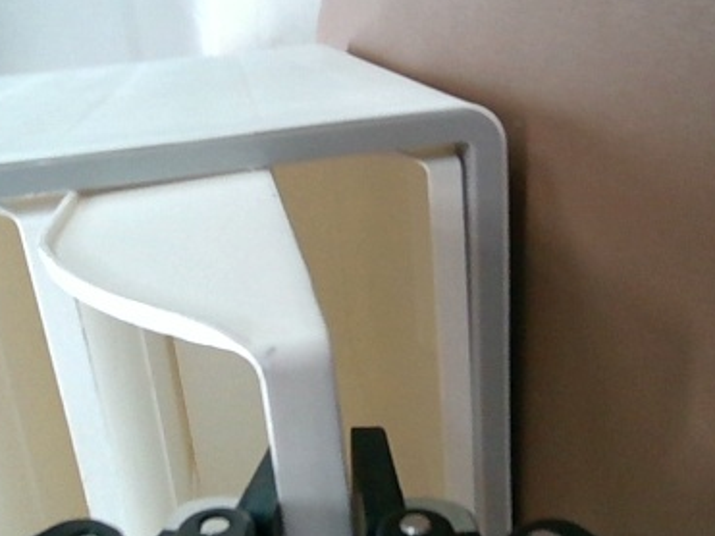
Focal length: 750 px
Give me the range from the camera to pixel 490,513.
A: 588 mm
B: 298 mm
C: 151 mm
B
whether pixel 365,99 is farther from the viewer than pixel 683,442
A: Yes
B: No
A
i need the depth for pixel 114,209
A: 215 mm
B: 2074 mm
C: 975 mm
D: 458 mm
A
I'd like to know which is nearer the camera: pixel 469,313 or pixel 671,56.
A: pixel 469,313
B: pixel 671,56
B
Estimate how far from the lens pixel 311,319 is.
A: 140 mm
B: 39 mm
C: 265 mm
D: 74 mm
A
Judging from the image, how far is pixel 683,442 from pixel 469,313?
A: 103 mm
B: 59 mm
A
